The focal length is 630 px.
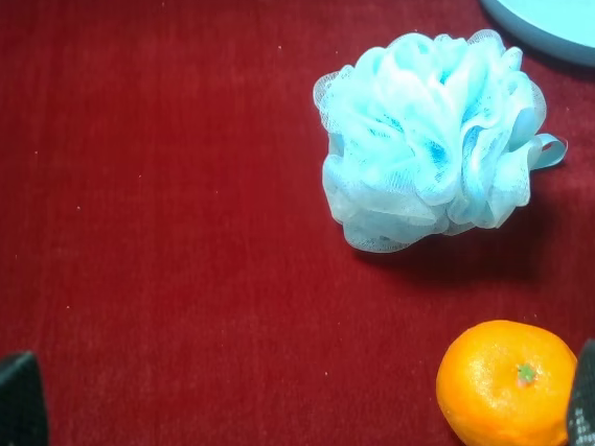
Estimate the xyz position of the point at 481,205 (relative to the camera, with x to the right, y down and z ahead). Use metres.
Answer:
(0.100, -0.010, 0.347)

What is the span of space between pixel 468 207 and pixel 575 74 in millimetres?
220

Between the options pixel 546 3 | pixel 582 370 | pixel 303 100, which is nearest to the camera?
pixel 582 370

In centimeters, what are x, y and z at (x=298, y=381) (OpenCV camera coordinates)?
(0.1, 9.0, 35.9)

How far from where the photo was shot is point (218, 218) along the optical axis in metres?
0.414

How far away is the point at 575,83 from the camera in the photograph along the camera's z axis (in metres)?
0.495

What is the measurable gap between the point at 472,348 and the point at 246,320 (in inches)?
5.14

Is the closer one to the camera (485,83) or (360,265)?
(485,83)

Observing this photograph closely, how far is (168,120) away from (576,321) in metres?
0.300

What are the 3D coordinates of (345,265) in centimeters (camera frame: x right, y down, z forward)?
(3.0, 2.7, 40.0)

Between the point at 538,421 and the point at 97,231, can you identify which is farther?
the point at 97,231

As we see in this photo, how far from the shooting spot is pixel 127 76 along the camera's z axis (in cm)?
47.7

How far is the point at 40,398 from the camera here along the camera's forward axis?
0.119 meters

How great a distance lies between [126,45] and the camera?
1.622 ft

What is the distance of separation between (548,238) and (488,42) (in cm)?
13.4

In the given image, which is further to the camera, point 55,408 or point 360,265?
point 360,265

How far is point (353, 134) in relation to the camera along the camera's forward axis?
349mm

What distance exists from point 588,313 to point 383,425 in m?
0.147

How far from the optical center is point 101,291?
38.3 centimetres

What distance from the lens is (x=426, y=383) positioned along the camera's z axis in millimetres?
362

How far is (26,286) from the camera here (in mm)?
382

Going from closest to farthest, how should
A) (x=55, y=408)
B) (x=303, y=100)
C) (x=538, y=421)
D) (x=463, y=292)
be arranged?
(x=538, y=421)
(x=55, y=408)
(x=463, y=292)
(x=303, y=100)

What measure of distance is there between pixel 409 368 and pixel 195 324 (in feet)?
0.419
